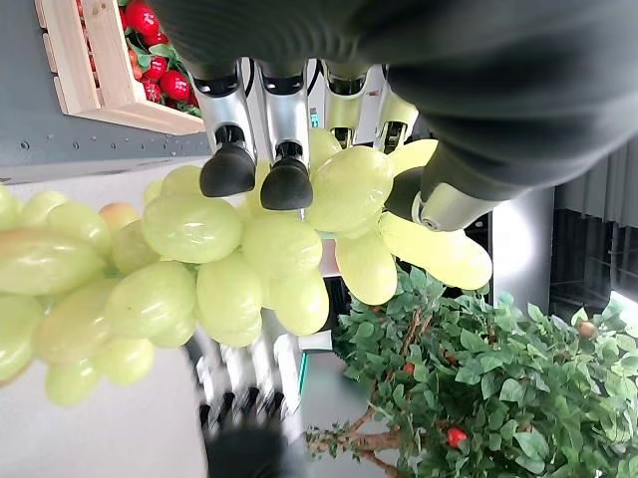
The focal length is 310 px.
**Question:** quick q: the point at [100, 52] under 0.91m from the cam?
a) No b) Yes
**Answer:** b) Yes

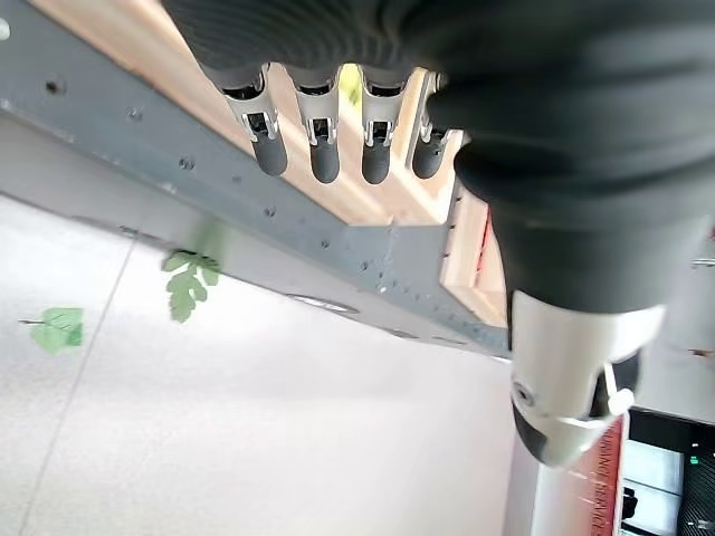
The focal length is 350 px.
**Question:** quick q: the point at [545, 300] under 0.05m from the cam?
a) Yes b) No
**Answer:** b) No

